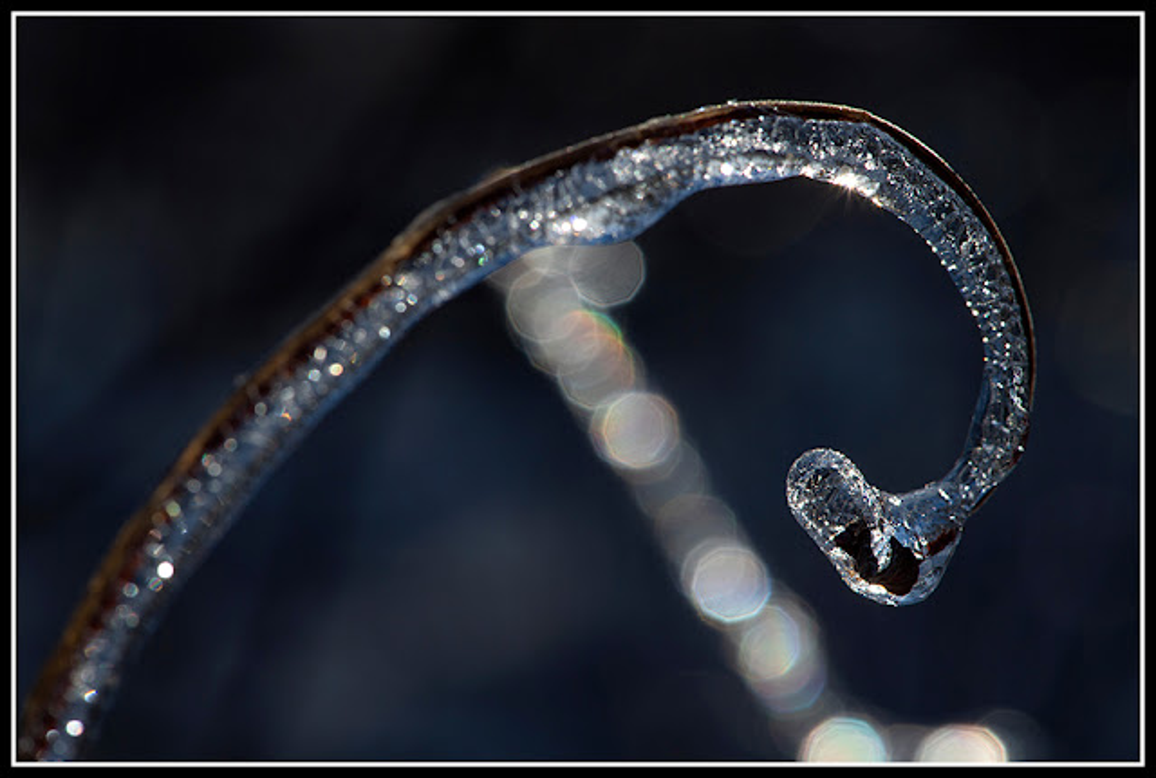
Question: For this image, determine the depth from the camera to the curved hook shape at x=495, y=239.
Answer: Roughly 0.08 m from the viewpoint.

